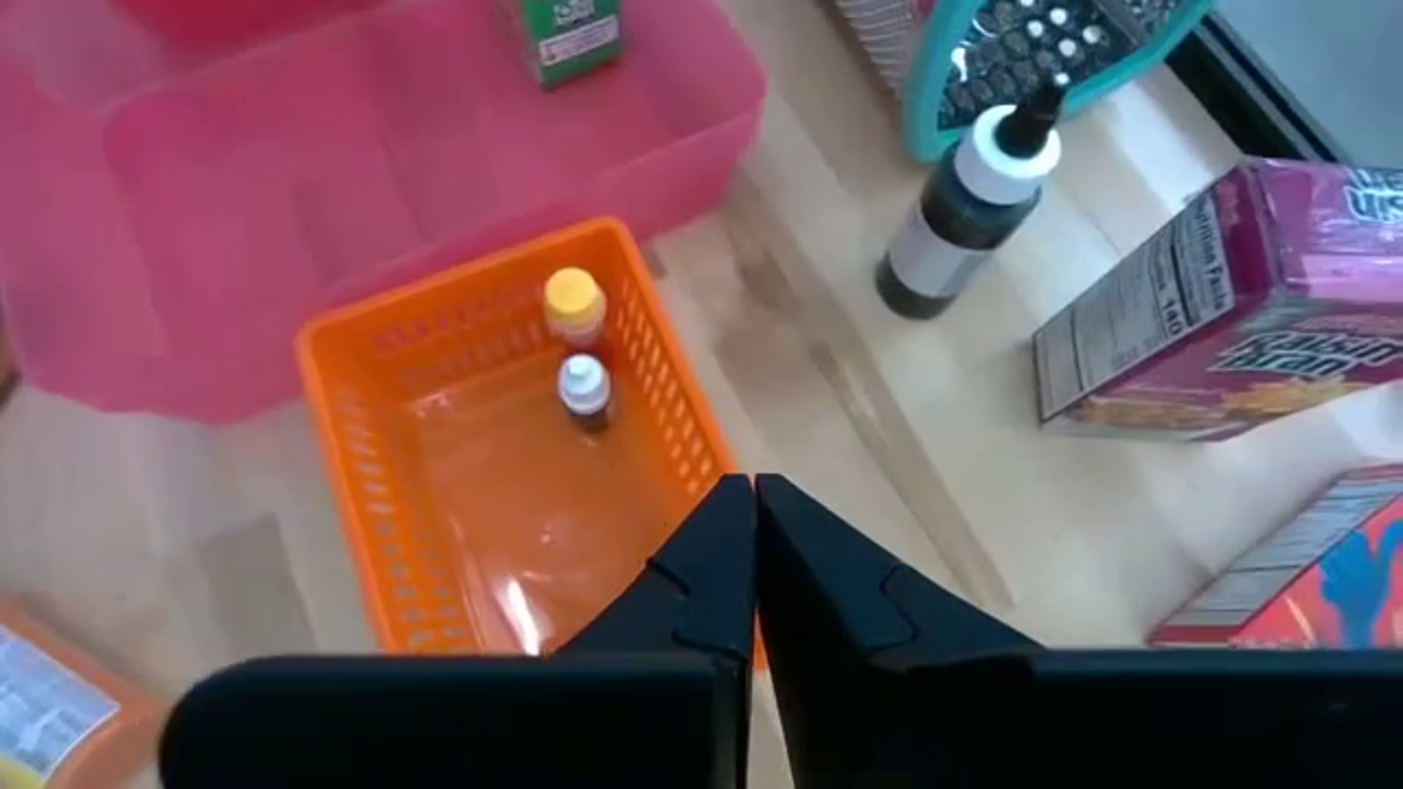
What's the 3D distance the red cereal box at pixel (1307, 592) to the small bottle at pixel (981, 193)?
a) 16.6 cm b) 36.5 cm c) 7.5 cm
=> a
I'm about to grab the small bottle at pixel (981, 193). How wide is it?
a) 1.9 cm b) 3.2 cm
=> b
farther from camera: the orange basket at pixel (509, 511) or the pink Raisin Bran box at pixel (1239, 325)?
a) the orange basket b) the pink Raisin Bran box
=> a
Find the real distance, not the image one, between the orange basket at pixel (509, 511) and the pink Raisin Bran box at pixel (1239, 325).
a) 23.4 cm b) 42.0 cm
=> a
